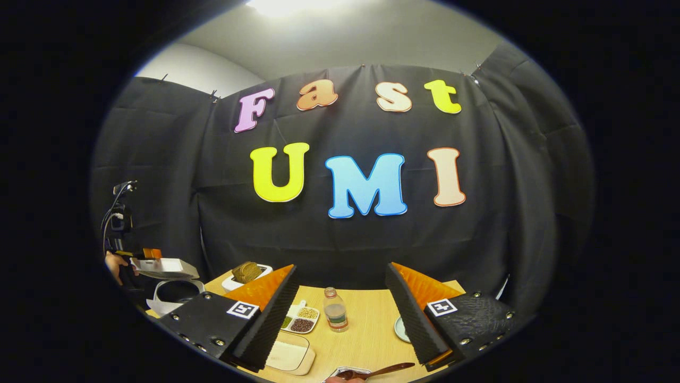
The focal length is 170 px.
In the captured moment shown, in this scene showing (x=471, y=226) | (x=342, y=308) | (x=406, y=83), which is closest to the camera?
(x=342, y=308)

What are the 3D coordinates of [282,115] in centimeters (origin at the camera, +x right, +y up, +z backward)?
(-30.9, 47.3, -76.7)

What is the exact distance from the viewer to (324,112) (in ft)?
2.43

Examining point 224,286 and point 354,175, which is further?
point 354,175

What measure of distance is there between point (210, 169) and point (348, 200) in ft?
2.77

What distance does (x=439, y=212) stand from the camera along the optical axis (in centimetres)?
63.4

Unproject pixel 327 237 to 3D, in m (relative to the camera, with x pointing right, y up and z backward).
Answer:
(-0.061, -0.205, -0.707)

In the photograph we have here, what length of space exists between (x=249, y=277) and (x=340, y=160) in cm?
62.0

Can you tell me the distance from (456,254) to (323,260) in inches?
23.83

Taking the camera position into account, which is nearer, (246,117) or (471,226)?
(471,226)

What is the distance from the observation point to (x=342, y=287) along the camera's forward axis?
68.9 centimetres

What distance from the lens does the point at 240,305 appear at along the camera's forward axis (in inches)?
2.48

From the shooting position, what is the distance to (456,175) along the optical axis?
63.0cm

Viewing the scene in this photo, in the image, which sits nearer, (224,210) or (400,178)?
(400,178)

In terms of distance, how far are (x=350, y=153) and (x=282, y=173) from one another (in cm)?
32.6

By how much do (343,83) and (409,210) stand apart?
0.80 m

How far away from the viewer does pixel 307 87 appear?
2.496 ft

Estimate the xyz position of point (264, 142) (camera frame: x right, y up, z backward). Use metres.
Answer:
(-0.394, 0.304, -0.768)

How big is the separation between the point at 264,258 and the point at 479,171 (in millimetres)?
1162

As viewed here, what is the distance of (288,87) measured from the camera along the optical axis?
0.78 metres

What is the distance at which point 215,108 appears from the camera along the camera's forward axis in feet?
2.70

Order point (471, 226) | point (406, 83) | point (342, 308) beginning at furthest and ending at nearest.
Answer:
point (406, 83) > point (471, 226) > point (342, 308)

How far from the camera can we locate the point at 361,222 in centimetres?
68.8
